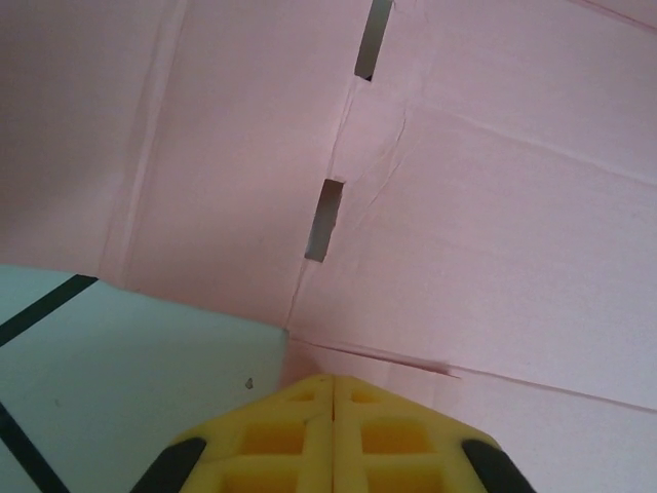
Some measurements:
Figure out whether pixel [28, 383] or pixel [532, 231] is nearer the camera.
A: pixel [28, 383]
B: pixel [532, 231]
A
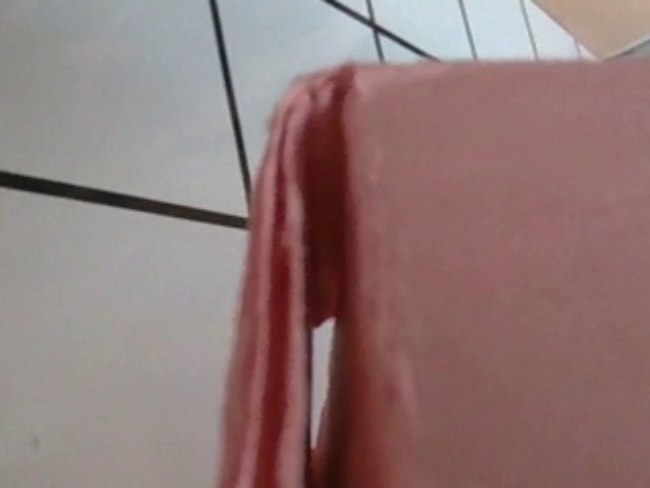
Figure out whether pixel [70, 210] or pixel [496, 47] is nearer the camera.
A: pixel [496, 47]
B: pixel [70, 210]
B
